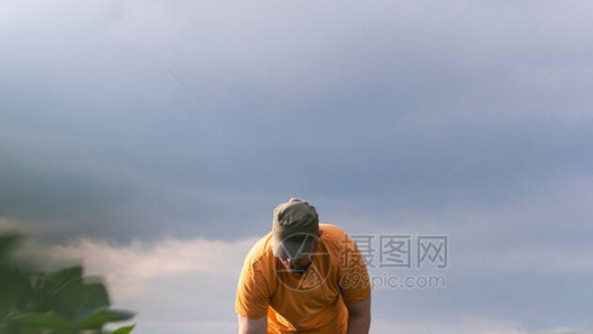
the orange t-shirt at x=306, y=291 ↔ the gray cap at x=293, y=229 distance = 1.1 ft
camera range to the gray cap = 12.8 ft
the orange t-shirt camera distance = 13.5 ft
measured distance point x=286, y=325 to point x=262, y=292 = 0.8 ft
